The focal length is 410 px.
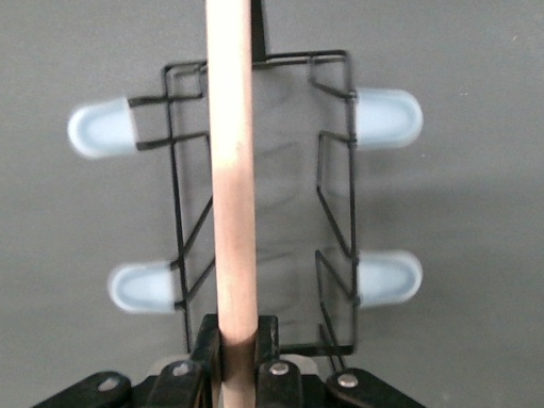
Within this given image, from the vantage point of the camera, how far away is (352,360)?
0.342m

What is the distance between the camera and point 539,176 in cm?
31.6

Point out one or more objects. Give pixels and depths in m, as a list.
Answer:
- rod (230, 154): 0.133 m

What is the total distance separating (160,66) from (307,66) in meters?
0.109

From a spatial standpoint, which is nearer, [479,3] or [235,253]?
[235,253]

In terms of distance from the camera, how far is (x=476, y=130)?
311mm

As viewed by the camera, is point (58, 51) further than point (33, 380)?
No

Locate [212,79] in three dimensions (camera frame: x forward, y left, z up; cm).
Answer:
(13.1, 1.9, 4.0)

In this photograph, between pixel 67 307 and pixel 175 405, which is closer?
pixel 175 405

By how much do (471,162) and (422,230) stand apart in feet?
0.208

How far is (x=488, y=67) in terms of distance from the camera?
0.995ft

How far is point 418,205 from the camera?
0.320 m

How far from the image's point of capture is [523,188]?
318mm

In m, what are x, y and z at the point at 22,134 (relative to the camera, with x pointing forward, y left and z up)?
(0.313, 0.192, 0.053)

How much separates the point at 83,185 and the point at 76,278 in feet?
0.252

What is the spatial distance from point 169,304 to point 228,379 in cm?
4.0

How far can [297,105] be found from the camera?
309 mm

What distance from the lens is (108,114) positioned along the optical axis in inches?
6.42
